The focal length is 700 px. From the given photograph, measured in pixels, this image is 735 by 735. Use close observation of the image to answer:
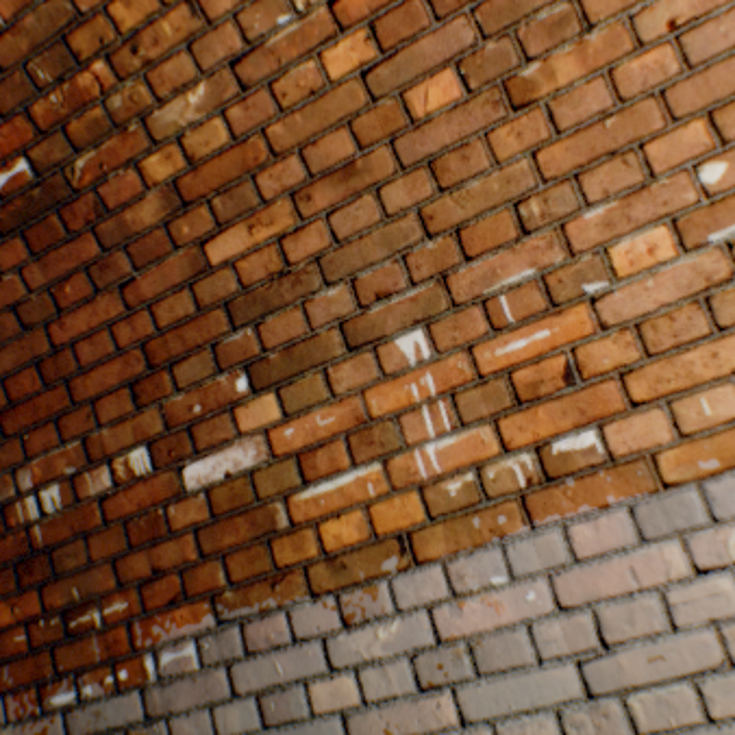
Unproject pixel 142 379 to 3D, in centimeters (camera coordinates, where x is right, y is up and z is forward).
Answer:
(-64, -3, 214)

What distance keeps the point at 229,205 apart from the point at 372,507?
903mm

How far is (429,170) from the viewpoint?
1.70 metres

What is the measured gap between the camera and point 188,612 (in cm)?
206

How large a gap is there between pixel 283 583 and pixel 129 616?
1.78 feet

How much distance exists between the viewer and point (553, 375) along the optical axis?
1.58m

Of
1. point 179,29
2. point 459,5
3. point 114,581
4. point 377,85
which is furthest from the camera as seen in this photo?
point 114,581

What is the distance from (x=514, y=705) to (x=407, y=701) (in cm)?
27

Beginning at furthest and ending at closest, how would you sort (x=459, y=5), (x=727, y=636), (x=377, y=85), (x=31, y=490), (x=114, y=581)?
(x=31, y=490) > (x=114, y=581) > (x=377, y=85) > (x=459, y=5) > (x=727, y=636)

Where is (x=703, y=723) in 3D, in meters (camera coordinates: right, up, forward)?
(0.70, -0.73, 1.40)

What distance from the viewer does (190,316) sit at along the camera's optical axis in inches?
80.6

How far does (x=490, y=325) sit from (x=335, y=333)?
42 cm

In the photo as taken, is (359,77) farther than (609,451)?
Yes

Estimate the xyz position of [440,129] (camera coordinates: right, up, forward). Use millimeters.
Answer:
(186, 590, 1670)

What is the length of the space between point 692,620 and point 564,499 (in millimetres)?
357

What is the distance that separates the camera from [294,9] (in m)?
1.73

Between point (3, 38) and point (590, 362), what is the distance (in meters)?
1.80

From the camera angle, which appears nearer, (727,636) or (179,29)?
(727,636)

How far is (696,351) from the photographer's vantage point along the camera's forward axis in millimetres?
1432

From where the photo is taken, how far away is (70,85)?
2.00 m

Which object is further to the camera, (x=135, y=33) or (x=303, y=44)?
(x=135, y=33)

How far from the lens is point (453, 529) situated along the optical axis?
1688 mm

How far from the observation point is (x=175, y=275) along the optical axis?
80.8 inches
